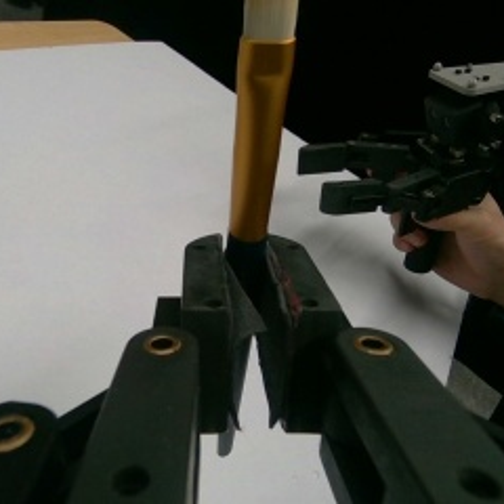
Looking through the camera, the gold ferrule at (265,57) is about 7.5 cm away.
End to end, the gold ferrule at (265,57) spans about 3.9 cm.
